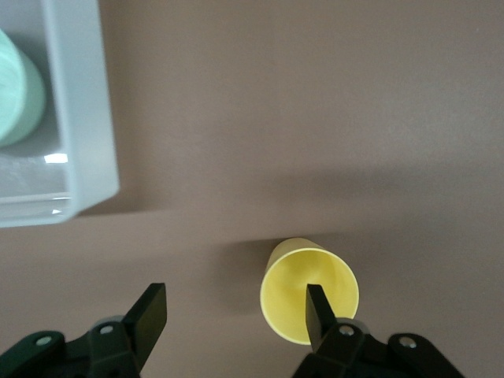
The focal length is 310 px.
forward distance from the fingertips along the gripper's pointing direction to the mint-green bowl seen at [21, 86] = 10.8 centimetres
the yellow cup offset from gripper (L/R) = 5.7 centimetres right
TCP correction for the mint-green bowl = 18.9 centimetres left, then 14.4 centimetres up
